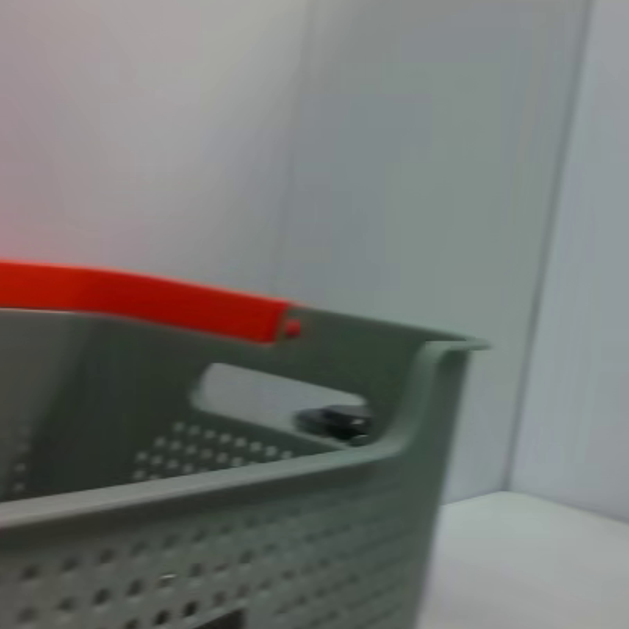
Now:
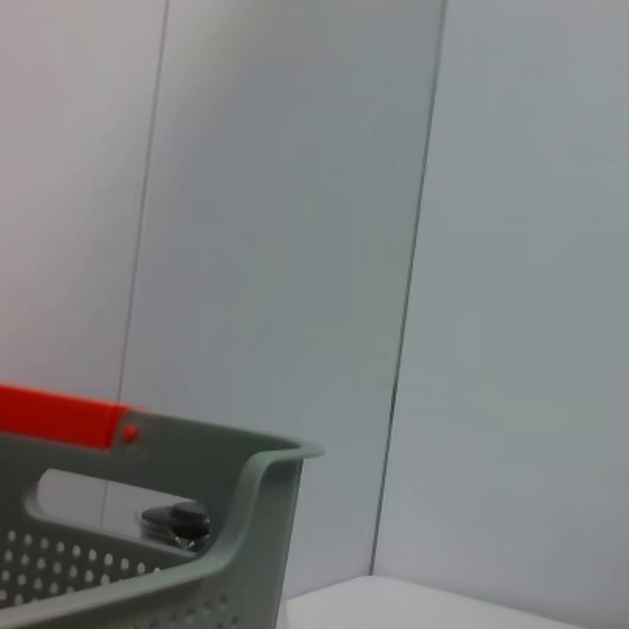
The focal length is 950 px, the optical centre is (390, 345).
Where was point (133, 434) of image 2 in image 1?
[296, 329]
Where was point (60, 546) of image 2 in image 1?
[225, 437]
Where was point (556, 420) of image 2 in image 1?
out of view
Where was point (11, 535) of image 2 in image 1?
[178, 426]
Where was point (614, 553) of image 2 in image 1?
out of view
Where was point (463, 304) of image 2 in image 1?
[615, 215]
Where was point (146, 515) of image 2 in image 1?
[300, 415]
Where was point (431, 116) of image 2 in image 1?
[585, 15]
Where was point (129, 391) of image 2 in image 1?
[281, 295]
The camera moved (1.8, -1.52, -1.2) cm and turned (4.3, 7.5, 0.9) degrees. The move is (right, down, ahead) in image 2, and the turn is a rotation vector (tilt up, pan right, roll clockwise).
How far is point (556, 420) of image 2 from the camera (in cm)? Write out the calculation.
In image 1: out of view, so can't triangulate
Depth ≈ 91.8 cm
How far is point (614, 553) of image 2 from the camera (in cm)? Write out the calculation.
In image 1: out of view, so can't triangulate
Depth ≈ 89.2 cm
